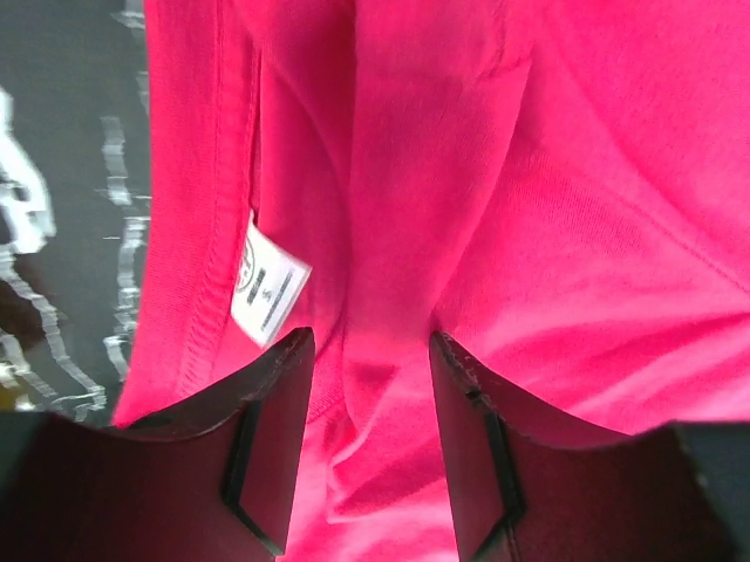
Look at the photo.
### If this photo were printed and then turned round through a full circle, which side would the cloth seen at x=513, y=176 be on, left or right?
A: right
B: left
A

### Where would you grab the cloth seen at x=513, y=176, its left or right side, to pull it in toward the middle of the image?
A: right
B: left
B

